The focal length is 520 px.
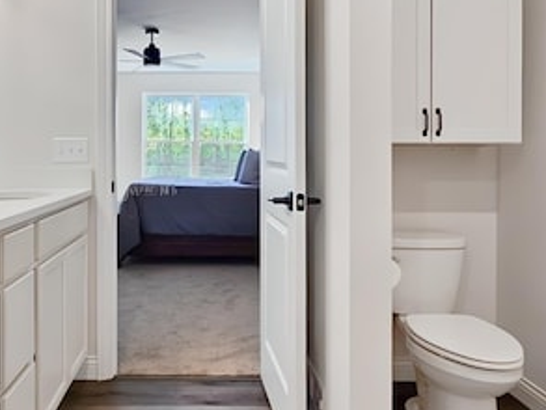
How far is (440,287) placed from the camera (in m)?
2.33

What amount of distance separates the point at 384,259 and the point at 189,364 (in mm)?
1527

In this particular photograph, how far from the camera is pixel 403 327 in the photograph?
2.08 metres

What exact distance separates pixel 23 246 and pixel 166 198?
11.9 ft

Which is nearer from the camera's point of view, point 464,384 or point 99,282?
point 464,384

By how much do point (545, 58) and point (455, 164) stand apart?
0.55 m

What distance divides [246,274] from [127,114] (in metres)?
4.50

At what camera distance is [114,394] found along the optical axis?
2307 millimetres

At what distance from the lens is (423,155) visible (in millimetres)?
2532

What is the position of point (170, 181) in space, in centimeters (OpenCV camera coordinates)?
(-113, -26, 549)

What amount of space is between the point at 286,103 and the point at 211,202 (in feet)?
11.0

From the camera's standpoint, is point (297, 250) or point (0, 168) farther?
point (0, 168)

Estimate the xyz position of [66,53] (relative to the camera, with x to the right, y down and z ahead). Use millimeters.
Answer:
(-1001, -732, 2354)

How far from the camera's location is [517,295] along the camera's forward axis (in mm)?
2525

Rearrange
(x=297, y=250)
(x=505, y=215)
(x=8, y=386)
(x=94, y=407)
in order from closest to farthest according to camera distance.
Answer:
(x=8, y=386)
(x=297, y=250)
(x=94, y=407)
(x=505, y=215)

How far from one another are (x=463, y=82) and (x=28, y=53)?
1949 mm

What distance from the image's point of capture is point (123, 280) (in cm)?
431

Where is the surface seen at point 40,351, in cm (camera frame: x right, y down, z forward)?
(-76, 48, 161)

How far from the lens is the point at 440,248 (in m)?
2.33

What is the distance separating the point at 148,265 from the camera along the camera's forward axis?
493cm

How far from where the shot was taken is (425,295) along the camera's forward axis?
2.32 meters

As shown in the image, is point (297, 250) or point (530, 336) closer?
point (297, 250)

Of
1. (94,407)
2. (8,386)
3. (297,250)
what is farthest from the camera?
(94,407)
